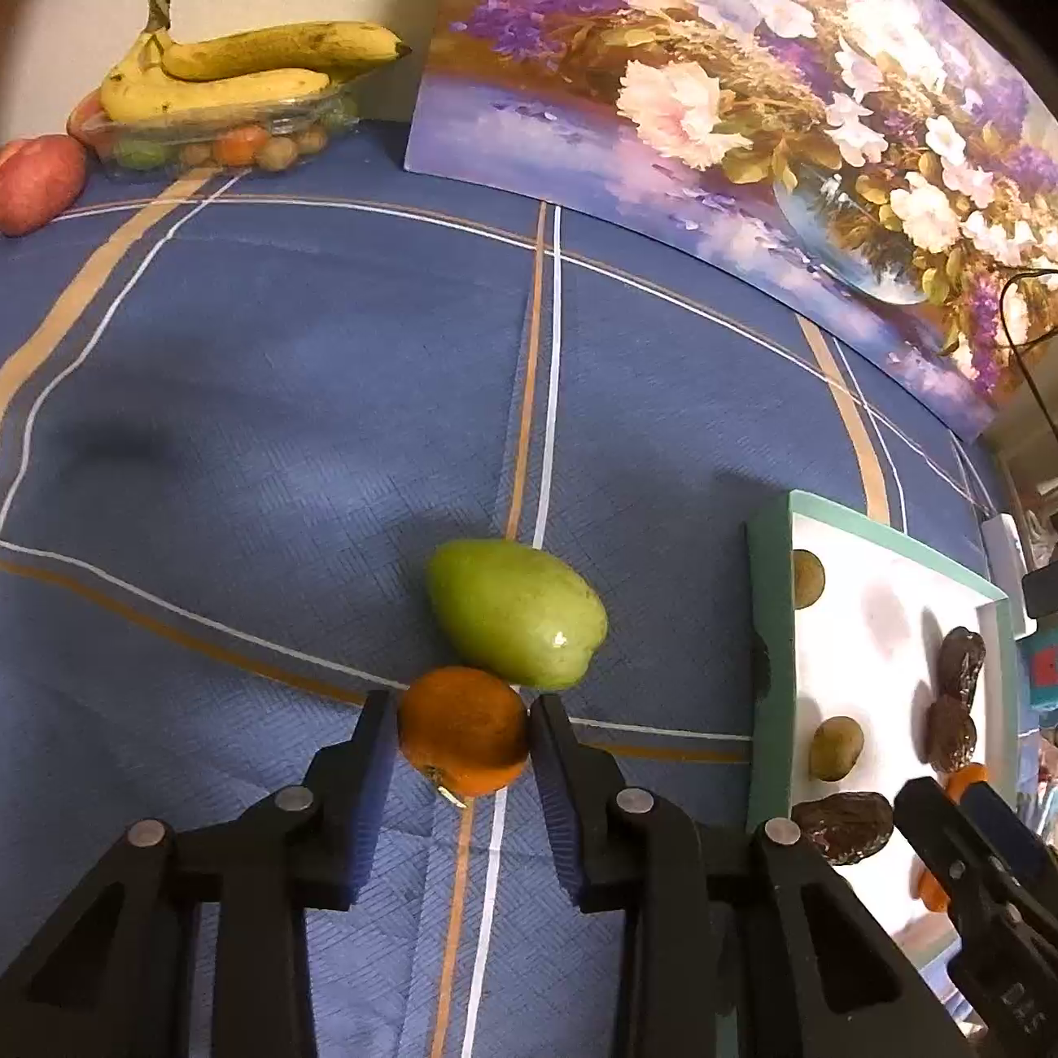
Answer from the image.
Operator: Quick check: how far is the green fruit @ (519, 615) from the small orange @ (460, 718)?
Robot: About 2.9 centimeters apart.
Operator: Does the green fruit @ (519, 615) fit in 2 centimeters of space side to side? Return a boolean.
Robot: False
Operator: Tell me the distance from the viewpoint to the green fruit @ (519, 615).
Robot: About 12.4 centimeters.
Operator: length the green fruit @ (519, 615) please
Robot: Best guess, 5.0 centimeters.
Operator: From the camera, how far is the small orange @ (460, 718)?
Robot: Estimated at 11.5 centimeters.
